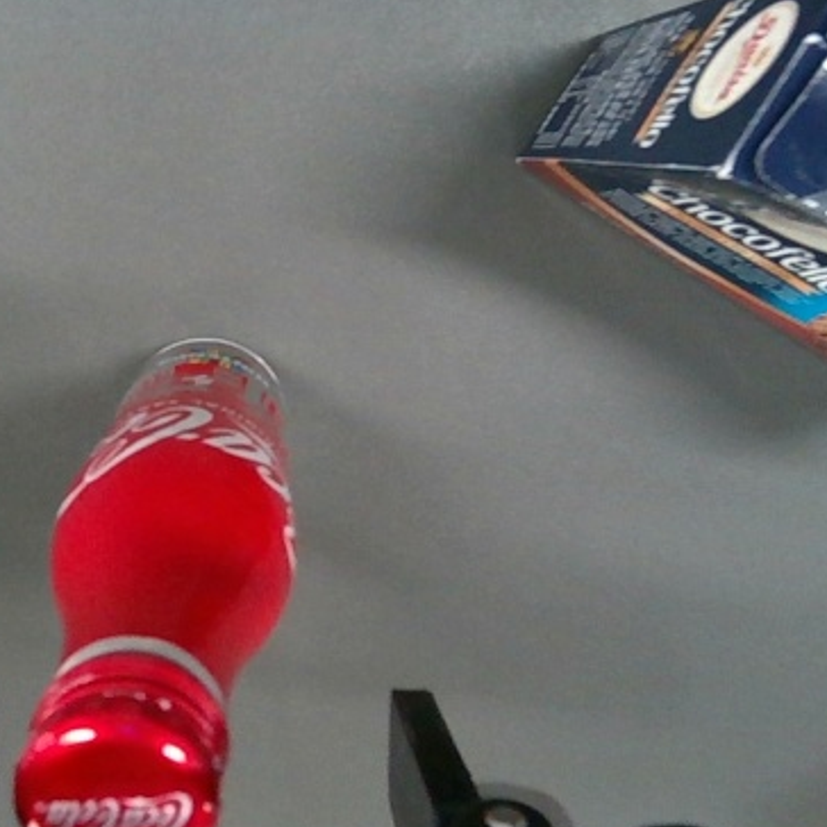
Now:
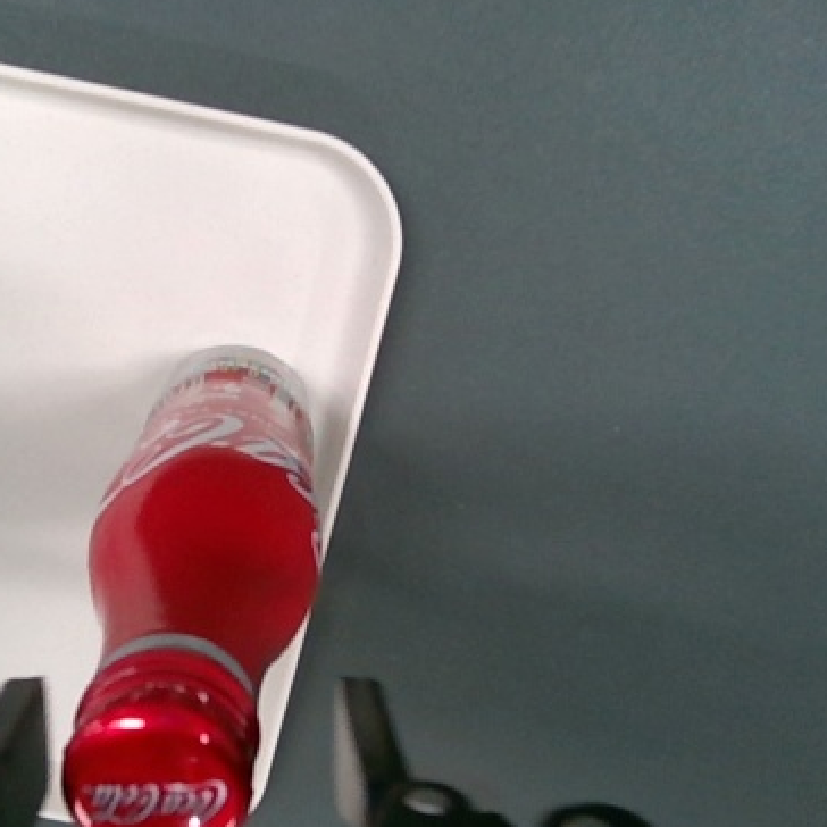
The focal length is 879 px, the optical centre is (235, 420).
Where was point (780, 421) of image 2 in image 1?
out of view
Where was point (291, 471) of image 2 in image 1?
moved
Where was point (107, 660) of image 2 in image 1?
moved
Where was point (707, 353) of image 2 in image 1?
out of view
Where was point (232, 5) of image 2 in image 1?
out of view
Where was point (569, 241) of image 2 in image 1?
out of view
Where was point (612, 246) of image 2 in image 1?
out of view
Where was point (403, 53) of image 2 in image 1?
out of view
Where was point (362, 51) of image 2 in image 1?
out of view
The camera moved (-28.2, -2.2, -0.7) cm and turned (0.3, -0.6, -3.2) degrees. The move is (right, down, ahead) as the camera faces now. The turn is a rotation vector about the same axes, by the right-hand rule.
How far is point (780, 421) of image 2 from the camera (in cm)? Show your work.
Same point in image 1: out of view, so can't triangulate
Depth ≈ 29.7 cm
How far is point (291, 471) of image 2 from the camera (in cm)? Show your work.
Same point in image 1: it moved, so can't triangulate
Depth ≈ 20.6 cm
